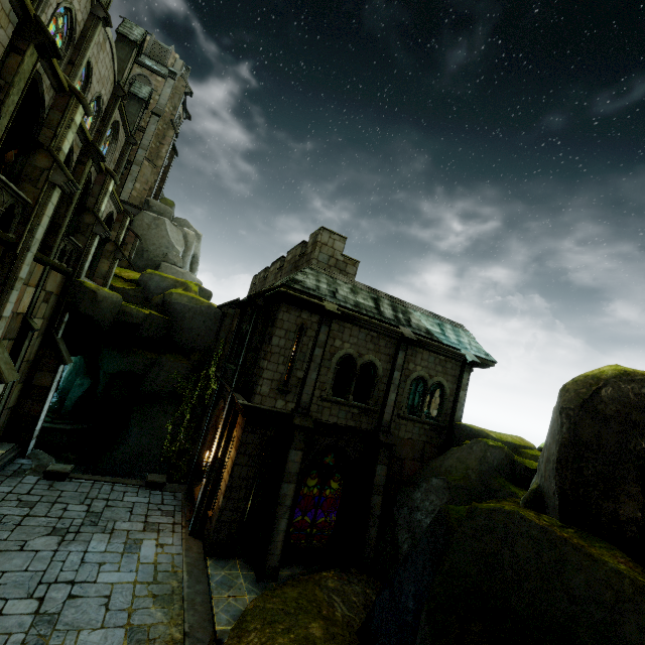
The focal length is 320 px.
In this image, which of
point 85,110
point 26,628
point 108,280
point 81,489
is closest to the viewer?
point 26,628

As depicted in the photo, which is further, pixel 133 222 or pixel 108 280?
pixel 133 222

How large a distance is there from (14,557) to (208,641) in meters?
6.12

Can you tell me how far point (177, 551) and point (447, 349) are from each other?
1323cm

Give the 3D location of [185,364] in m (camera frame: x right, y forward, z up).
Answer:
(-9.08, 21.45, -2.78)

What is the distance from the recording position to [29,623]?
24.6ft

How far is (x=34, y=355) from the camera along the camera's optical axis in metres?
15.0

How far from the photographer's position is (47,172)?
416 inches

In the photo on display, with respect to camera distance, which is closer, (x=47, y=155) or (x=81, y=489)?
(x=47, y=155)

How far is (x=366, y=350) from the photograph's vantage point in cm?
1327

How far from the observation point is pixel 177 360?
2164 centimetres

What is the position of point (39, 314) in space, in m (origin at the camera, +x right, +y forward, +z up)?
(-12.36, 14.10, 0.33)

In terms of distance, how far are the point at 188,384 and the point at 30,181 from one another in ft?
45.1

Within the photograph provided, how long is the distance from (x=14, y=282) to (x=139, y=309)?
9599 millimetres

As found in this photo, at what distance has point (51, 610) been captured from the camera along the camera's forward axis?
796 centimetres

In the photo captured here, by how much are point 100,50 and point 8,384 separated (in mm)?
19032

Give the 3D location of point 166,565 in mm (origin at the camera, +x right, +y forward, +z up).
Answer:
(-5062, 10484, -7912)

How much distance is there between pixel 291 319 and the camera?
39.8 feet

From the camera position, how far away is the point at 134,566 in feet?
33.0

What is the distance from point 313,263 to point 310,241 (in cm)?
167

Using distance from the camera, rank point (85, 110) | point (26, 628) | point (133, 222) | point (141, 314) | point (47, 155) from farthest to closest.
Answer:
point (133, 222) > point (141, 314) > point (85, 110) > point (47, 155) > point (26, 628)

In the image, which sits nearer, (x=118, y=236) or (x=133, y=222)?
(x=118, y=236)

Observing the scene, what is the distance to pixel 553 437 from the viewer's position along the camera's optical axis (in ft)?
22.0
